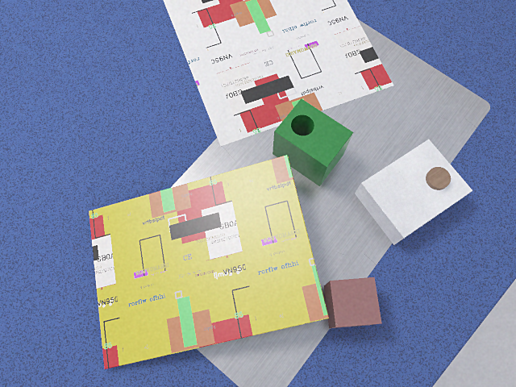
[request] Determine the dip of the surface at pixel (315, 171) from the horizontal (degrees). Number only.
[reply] 90
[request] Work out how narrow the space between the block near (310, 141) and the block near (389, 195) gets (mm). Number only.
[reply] 34
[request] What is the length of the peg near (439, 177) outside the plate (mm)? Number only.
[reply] 6
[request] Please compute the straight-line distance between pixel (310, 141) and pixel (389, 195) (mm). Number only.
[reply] 94
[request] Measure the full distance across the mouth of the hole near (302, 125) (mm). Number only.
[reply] 23
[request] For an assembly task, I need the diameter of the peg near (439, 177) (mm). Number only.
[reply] 22
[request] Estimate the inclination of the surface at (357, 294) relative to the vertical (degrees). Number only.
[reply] 90
